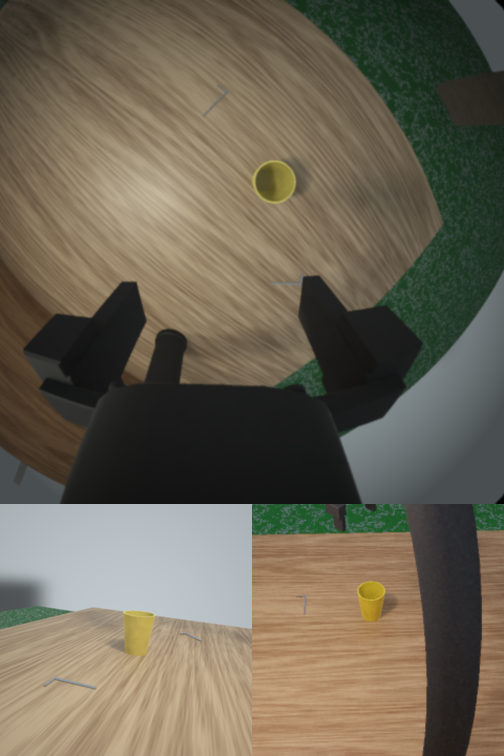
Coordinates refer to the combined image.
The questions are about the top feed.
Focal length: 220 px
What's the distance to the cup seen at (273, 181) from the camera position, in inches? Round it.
I'd say 18 in.
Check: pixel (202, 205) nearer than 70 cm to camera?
Yep
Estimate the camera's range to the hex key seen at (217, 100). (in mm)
379 mm from the camera.
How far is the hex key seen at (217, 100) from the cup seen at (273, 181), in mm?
approx 212 mm
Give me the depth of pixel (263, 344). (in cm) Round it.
Close to 60 cm.
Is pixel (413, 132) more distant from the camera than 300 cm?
Nope
